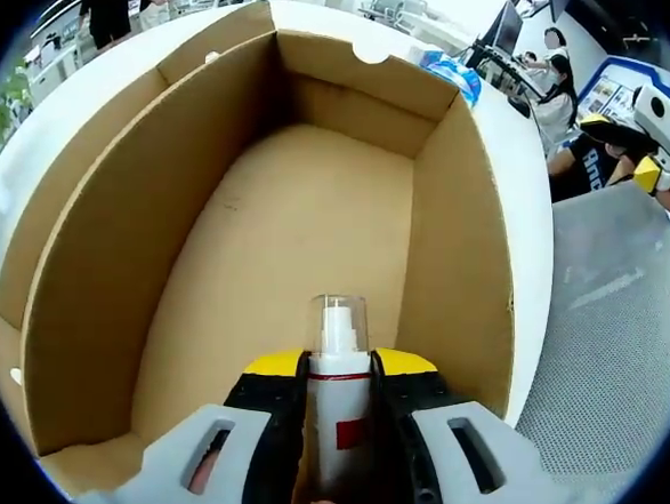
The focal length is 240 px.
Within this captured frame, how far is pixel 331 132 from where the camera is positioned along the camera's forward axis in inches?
8.00

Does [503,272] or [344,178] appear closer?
[503,272]

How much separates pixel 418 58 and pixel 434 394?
43.4 cm

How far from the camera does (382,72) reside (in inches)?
5.53

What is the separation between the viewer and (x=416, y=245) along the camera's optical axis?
6.23 inches

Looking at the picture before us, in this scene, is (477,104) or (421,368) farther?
(477,104)

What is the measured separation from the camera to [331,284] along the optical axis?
0.478 ft

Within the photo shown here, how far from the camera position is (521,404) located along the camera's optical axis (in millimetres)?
134

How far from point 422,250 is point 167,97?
0.546 feet

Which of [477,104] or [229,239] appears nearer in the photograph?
[229,239]

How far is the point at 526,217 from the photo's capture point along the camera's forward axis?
0.762ft

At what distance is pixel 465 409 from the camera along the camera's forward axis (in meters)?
0.06

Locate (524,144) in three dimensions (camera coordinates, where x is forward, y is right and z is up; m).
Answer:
(0.346, 0.391, 0.220)

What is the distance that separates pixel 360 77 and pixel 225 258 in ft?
0.53

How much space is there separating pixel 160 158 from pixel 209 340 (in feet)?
0.33

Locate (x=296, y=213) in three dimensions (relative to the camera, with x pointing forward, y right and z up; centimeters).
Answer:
(16.0, -2.6, 2.6)

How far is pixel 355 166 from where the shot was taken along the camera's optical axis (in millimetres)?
190

